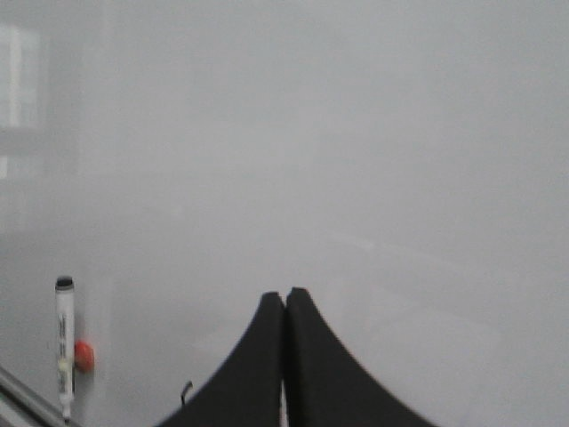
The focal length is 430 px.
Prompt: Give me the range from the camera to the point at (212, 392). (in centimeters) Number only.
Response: 7.0

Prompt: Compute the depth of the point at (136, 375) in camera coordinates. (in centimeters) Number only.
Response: 37.7

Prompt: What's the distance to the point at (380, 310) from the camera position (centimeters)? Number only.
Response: 25.2

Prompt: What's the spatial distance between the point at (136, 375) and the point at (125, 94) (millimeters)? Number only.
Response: 236

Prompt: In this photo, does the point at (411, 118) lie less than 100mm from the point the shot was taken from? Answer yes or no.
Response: No.

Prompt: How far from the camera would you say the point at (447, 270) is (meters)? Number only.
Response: 0.228

